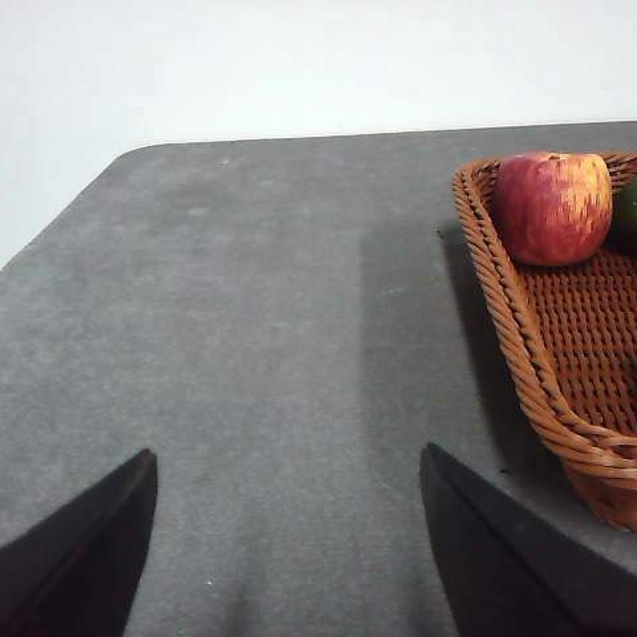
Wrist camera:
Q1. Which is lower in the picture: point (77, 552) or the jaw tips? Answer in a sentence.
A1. In the picture, point (77, 552) appears lower than the jaw tips.

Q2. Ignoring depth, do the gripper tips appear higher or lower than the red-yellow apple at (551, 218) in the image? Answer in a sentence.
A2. In the image, the gripper tips appear lower than the red-yellow apple at (551, 218).

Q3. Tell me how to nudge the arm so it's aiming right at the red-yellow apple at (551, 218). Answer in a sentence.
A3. The alignment correction needed for the red-yellow apple at (551, 218) in the tool frame is 15.1cm right and 0.2cm up.

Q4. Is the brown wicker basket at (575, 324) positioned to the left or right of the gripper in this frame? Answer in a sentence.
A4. Relative to my fingers, the brown wicker basket at (575, 324) is on my right.

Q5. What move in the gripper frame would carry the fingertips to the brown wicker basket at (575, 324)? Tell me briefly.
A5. Shift 15.7cm right, 4.9cm down and 20.9cm forward.

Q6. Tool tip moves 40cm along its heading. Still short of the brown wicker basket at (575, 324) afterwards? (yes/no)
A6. no

